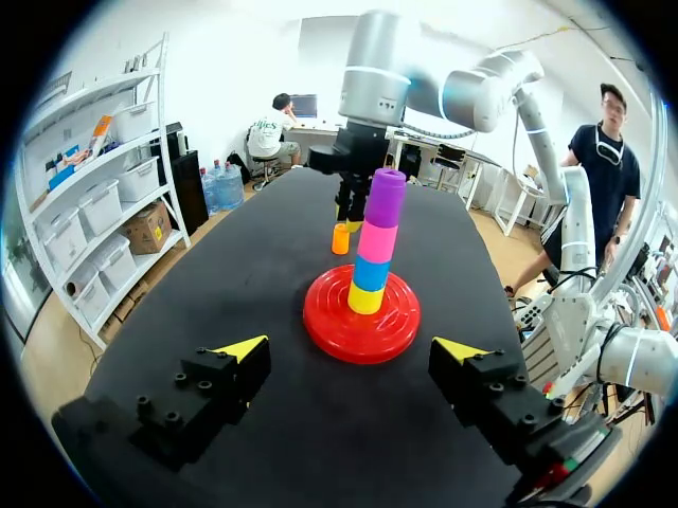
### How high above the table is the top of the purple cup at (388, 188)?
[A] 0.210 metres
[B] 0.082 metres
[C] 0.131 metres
A

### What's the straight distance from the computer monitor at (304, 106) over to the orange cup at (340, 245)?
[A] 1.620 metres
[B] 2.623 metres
B

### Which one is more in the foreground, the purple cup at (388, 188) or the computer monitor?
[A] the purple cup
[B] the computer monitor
A

